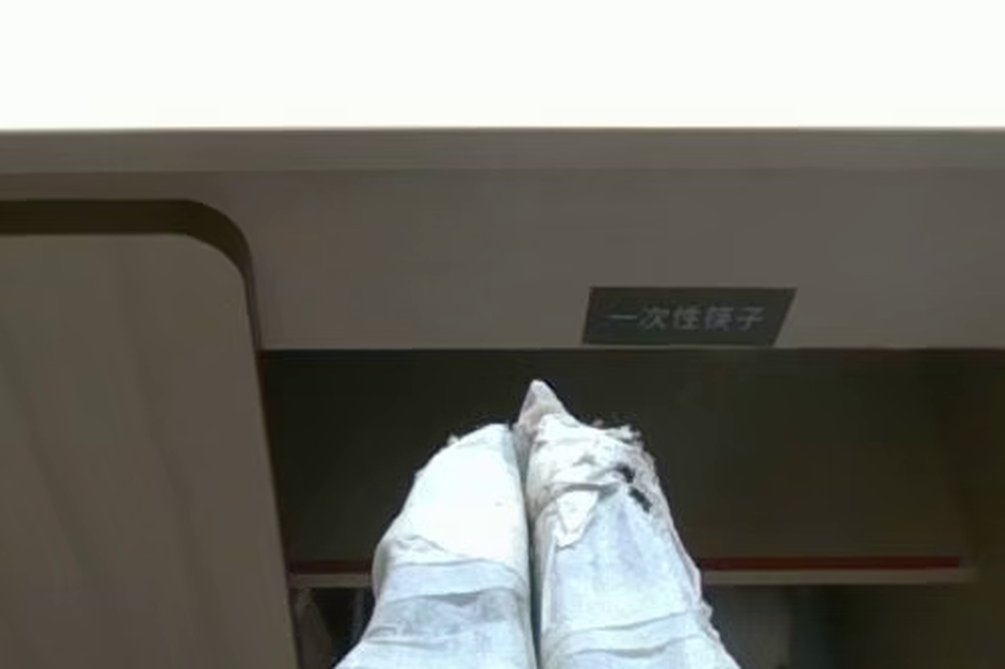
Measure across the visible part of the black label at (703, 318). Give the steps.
Actual span ≈ 6.8 cm
Edge pixels: (585, 318), (786, 318)
Span in pixels = 786 − 585 = 201 px
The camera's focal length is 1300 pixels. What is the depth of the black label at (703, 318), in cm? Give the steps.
Distance = focal length × actual span ÷ span in pixels = 1300 × 6.8 ÷ 201 = 44.0 cm
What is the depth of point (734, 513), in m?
0.81
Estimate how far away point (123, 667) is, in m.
0.61
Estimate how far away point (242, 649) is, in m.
0.60
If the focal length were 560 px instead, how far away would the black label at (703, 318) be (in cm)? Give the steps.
Distance = focal length × actual span ÷ span in pixels = 560 × 6.8 ÷ 201 = 18.9 cm
